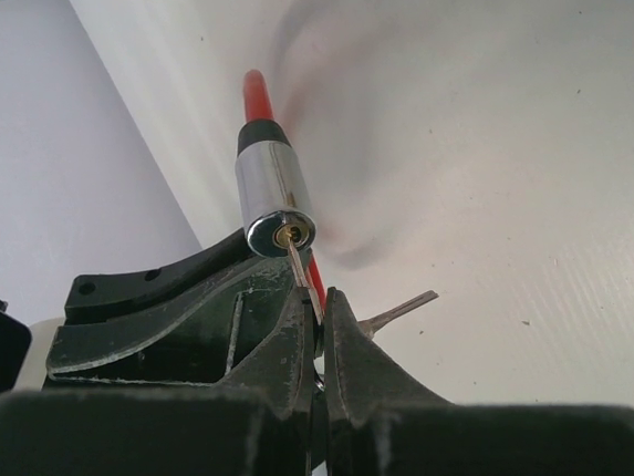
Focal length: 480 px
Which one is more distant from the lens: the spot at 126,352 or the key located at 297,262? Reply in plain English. In this photo, of the spot at 126,352 and the key located at 297,262, the more distant one is the spot at 126,352.
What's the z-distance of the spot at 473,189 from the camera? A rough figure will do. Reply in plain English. Measured from the camera, the spot at 473,189 is 23 centimeters away.
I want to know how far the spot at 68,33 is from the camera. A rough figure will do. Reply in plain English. The range from the camera to the spot at 68,33 is 80 centimeters.
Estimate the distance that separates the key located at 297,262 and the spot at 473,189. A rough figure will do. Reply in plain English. A straight line from the key located at 297,262 to the spot at 473,189 would be 11 centimeters long.
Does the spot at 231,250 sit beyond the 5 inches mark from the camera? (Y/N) Y.
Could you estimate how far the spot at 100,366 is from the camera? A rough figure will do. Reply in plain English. Along the camera's viewing axis, the spot at 100,366 is 21 centimeters out.
